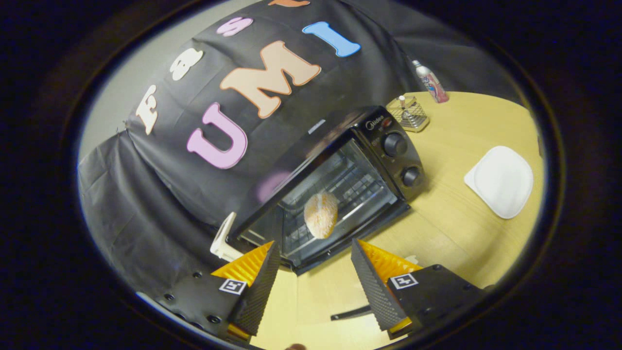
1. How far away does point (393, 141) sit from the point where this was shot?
about 17.6 cm
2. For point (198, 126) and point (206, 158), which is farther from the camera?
point (206, 158)
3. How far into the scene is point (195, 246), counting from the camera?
about 64.5 cm
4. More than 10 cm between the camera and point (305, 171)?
yes
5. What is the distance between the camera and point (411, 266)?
about 7.8 cm
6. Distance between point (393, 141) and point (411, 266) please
about 16.1 cm
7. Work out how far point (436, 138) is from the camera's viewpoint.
about 30.8 cm
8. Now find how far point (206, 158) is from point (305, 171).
about 70.0 cm
